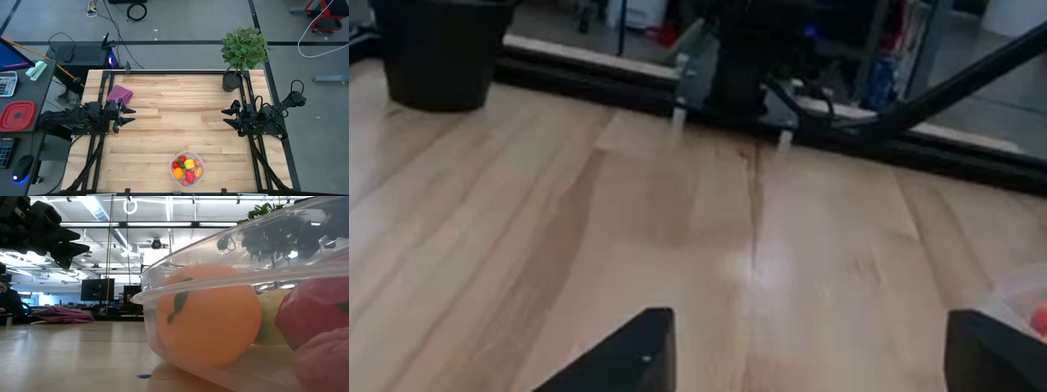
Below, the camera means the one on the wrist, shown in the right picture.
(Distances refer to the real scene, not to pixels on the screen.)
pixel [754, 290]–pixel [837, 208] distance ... 186 mm.
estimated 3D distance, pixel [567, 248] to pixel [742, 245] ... 127 mm.
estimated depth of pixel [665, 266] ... 495 mm.
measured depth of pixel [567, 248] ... 494 mm.
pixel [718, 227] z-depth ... 566 mm.
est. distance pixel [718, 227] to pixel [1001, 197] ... 353 mm.
